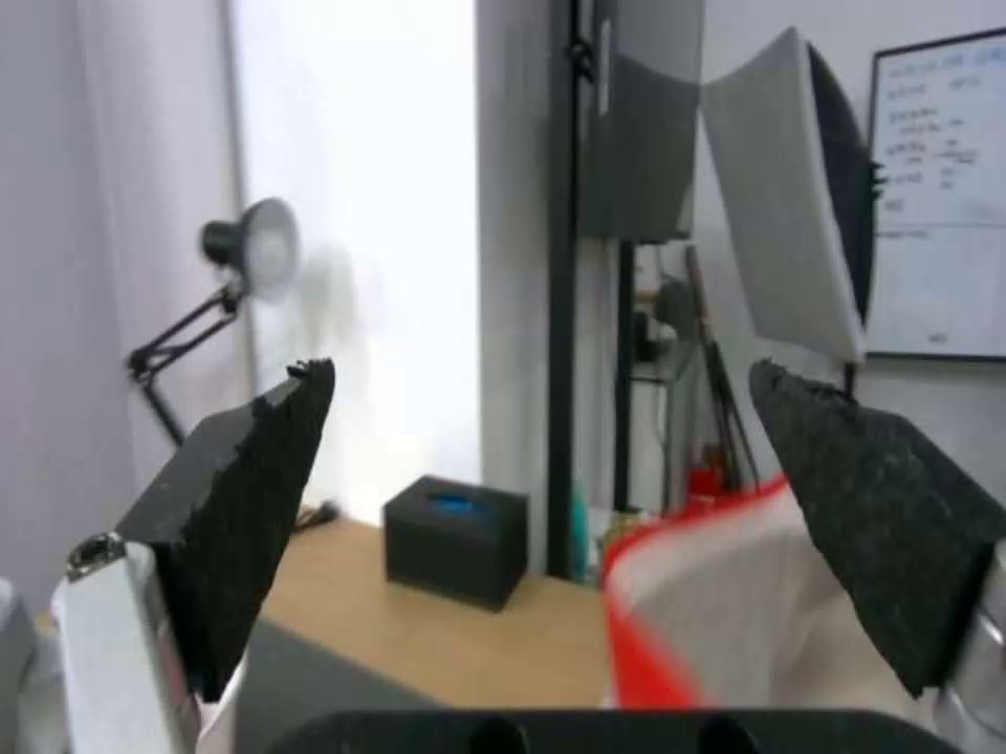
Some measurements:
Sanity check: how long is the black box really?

8.7 inches

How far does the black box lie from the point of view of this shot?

28.9 inches

